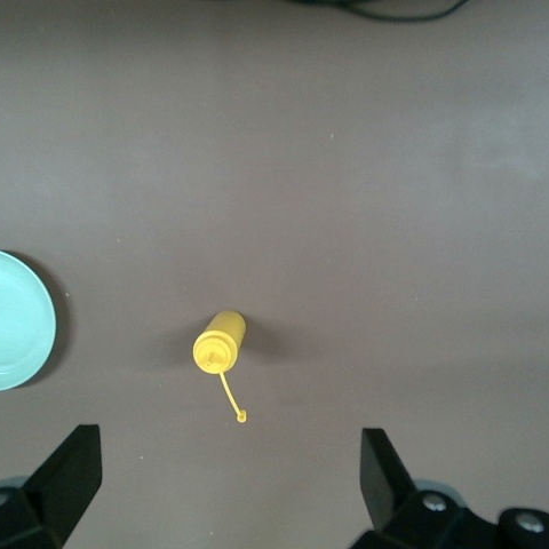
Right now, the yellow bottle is thirty centimetres from the gripper tips.
